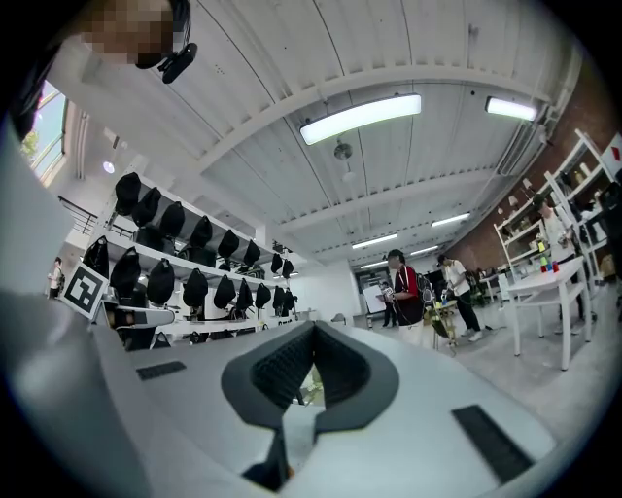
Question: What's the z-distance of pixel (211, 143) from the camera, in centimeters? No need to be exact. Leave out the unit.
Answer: 130

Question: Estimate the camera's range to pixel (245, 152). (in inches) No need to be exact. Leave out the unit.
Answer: 60

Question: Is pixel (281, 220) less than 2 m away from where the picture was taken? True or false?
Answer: false

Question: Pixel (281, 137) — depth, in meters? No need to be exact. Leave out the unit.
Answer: 1.44

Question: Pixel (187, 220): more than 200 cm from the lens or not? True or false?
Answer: false

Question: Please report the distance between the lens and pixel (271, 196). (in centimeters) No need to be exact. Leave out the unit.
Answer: 233

